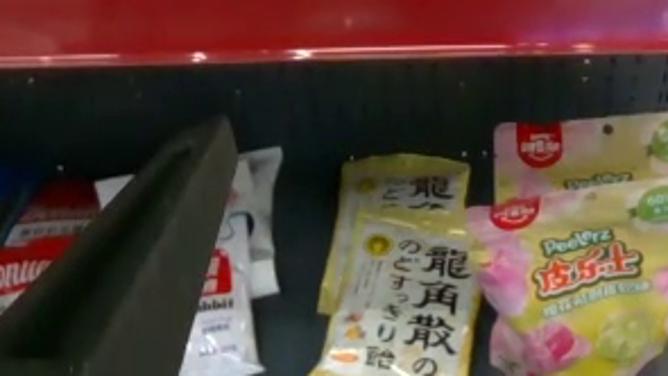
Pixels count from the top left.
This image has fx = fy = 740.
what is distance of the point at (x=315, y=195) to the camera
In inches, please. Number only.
31.5
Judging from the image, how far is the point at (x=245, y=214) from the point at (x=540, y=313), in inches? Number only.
12.0
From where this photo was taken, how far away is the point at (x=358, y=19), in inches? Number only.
12.0
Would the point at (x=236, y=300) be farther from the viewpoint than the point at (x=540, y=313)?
Yes.
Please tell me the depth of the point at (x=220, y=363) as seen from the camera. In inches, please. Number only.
25.9
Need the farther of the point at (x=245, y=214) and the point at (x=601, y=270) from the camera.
point at (x=245, y=214)
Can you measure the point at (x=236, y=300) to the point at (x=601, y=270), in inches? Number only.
12.6
